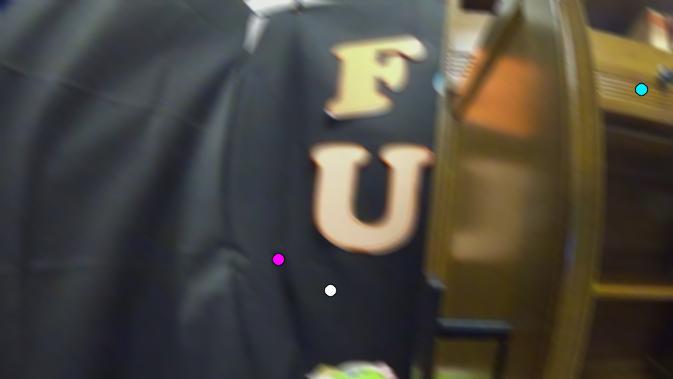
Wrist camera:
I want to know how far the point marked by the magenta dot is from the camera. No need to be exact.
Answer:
108 cm
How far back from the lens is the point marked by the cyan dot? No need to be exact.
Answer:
29 cm
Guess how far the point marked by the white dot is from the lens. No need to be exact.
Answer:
101 cm
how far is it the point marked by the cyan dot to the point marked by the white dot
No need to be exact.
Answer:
97 cm
